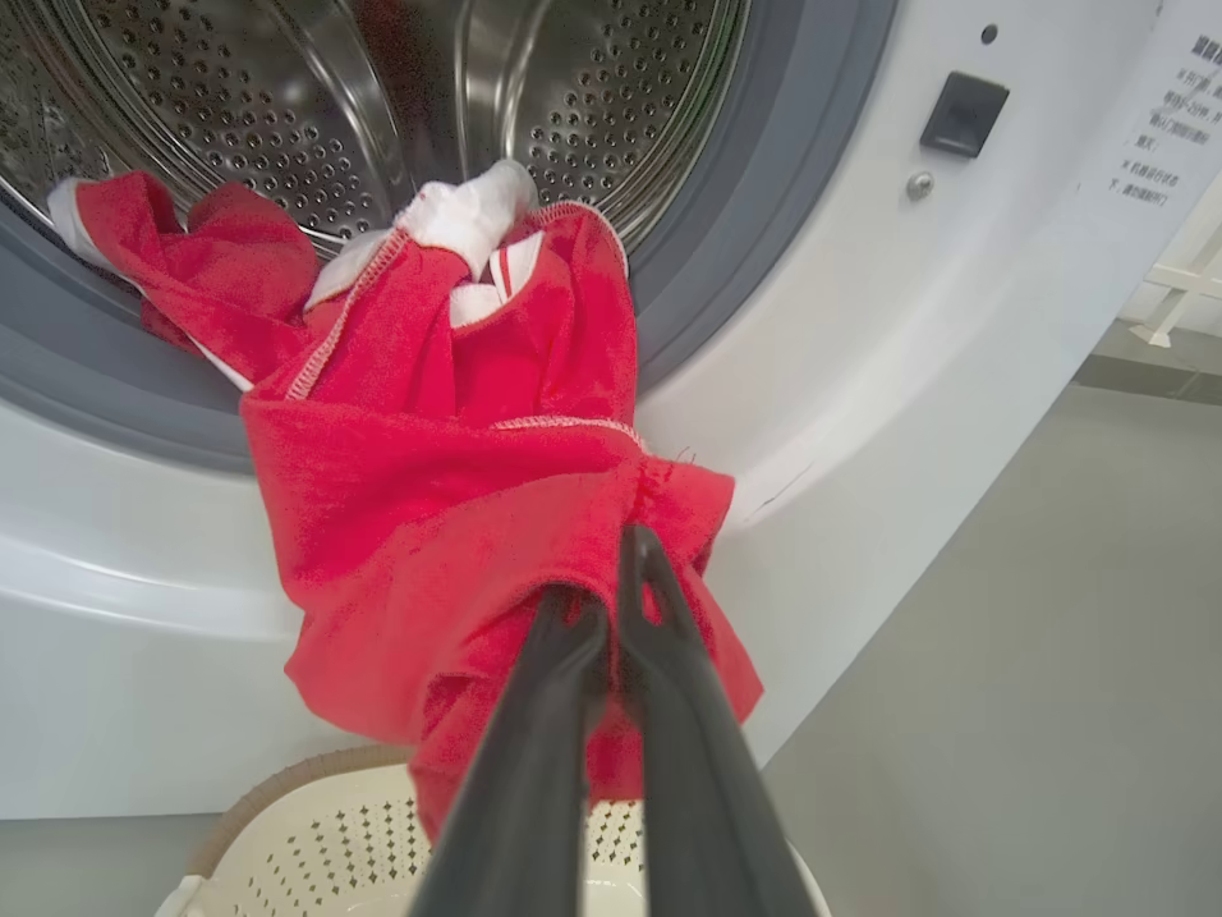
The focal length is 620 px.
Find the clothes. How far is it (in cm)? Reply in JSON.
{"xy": [431, 507], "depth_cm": 17.9}
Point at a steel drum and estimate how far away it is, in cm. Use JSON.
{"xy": [368, 74], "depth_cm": 41.1}
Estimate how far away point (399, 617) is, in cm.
15.2
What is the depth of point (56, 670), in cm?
27.5
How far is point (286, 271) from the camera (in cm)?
25.8
